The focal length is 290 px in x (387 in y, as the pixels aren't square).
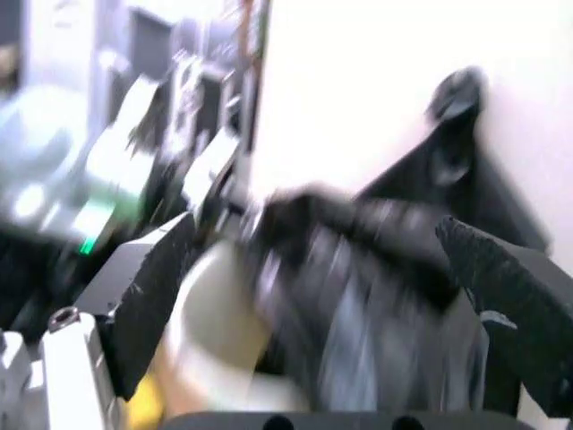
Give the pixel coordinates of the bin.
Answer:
(214, 337)

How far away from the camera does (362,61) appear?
0.591 m

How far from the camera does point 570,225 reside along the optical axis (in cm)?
33.1

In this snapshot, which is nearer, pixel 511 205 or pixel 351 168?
pixel 511 205

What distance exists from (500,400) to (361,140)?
1.268 ft

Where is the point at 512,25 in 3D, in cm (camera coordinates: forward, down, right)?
(38.8, -19.4, 31.0)

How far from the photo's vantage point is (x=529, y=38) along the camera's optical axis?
0.373 metres

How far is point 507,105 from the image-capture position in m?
0.387

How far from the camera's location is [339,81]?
63.9 cm

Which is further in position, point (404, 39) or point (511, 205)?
point (404, 39)

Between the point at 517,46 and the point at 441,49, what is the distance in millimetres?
103

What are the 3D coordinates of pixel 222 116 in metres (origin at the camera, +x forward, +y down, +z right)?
(1.509, -0.390, -0.315)

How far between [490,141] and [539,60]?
87 mm

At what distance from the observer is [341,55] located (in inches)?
25.11

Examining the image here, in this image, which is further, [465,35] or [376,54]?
[376,54]

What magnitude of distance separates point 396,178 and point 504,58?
0.185m

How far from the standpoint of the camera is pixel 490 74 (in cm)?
40.5

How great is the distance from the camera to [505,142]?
1.264 ft
